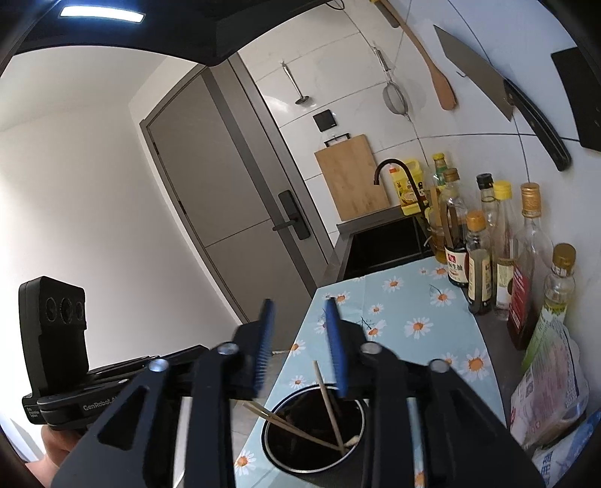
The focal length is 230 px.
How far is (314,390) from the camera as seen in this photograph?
0.690 ft

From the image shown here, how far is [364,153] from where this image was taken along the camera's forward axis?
3.141 ft

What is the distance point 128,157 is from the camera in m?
1.205

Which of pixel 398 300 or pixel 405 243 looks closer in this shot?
pixel 398 300

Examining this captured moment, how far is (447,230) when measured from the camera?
0.401 metres

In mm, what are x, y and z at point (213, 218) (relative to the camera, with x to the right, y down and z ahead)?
(-549, -202, 1418)

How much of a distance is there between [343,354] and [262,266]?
1408 mm

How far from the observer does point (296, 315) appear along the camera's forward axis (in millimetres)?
1569

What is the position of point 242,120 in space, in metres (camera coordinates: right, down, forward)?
(-0.302, -0.696, 1.084)

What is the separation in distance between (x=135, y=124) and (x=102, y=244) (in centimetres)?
98.7

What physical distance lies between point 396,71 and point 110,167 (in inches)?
65.61

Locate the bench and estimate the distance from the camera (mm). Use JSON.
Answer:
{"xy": [409, 311], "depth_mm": 457}

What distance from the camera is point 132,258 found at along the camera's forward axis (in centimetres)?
114.3

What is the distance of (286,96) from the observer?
37.39 inches

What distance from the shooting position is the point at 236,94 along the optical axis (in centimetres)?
101.9

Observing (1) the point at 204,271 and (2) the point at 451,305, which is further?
(1) the point at 204,271

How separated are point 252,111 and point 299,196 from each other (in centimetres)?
53.4

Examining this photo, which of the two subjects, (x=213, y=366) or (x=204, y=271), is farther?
(x=204, y=271)

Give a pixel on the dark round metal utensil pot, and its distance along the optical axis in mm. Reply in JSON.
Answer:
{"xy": [313, 428], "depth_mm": 200}
